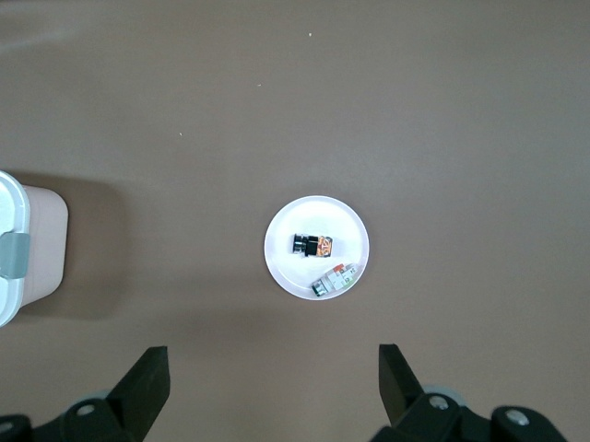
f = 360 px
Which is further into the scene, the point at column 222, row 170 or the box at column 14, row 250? I'd go with the point at column 222, row 170.
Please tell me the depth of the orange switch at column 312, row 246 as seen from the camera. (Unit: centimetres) It's 61.7 centimetres away.
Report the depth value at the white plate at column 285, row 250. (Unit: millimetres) I'd estimate 641 millimetres.
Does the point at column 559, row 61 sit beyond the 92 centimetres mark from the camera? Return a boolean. false
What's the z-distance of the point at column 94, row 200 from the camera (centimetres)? 64.9 centimetres, roughly.
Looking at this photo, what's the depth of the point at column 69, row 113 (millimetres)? The depth is 647 millimetres.
